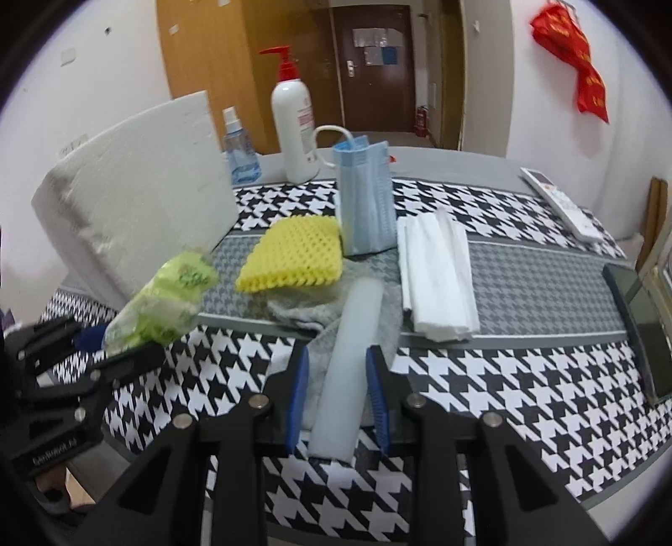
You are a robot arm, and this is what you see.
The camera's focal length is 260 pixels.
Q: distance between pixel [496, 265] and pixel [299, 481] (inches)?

Roughly 8.5 inches

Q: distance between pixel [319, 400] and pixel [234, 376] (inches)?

Roughly 2.5 inches

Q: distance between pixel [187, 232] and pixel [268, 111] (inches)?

Roughly 55.1 inches

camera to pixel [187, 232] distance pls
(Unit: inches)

Roughly 8.1 inches

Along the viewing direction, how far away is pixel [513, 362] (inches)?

Roughly 5.2 inches

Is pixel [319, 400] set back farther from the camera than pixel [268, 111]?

No

